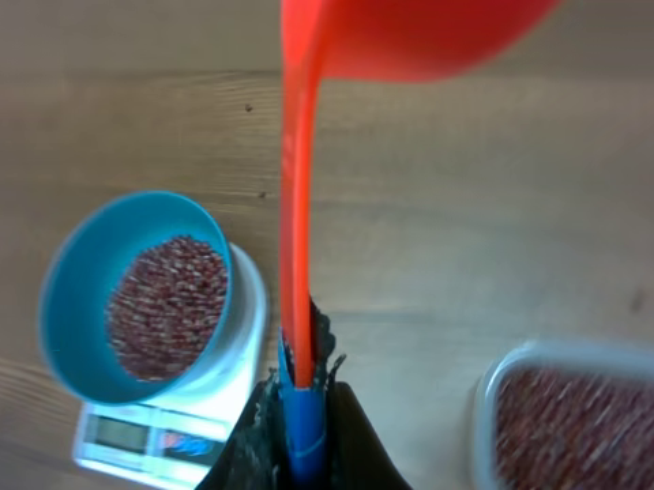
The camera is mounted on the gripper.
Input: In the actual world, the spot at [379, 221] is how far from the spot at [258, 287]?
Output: 5.1 inches
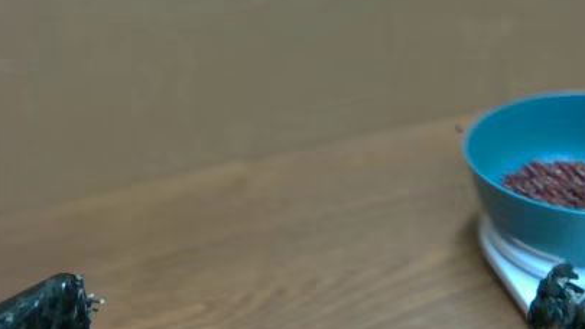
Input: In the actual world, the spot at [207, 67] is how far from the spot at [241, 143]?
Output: 4.4 inches
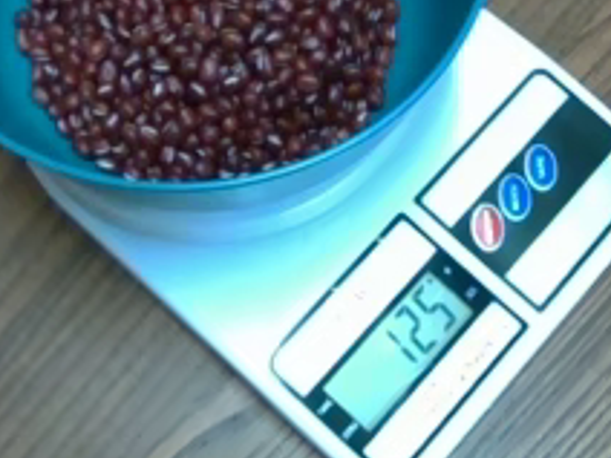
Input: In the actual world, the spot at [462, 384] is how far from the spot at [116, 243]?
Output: 4.8 inches
